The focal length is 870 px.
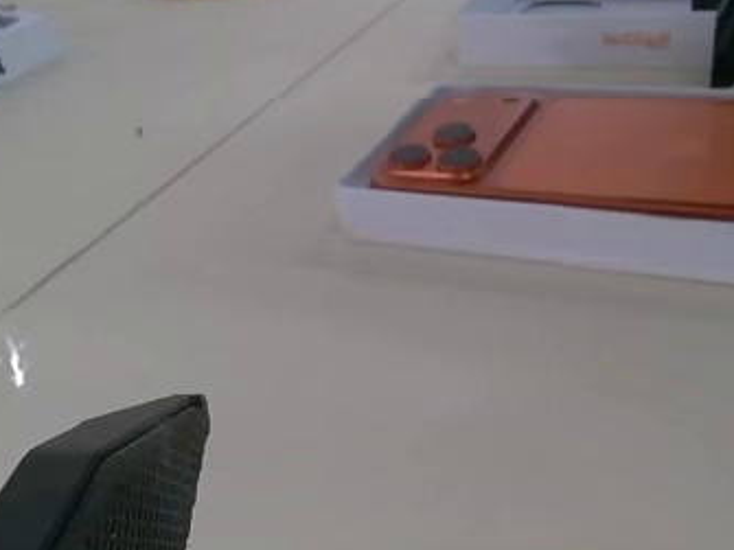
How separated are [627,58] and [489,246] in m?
0.15

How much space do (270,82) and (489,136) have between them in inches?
7.42

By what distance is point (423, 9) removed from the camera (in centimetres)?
51.8

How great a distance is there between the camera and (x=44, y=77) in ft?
1.78

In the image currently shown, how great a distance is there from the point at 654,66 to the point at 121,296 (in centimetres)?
24.6

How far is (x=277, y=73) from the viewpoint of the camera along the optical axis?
46.9 centimetres

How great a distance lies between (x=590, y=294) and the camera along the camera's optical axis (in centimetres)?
25.6

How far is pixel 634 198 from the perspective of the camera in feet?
0.85

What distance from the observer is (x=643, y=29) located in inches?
14.88

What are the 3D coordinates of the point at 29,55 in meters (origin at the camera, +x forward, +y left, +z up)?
(0.559, 0.208, 0.135)

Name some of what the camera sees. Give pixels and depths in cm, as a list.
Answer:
- lid (664, 14): 37.1 cm

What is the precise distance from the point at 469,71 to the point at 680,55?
9.9cm

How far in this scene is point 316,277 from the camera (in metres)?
0.29

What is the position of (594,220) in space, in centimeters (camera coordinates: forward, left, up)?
(25.9, -6.9, 1.6)

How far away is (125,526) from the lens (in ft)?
0.25
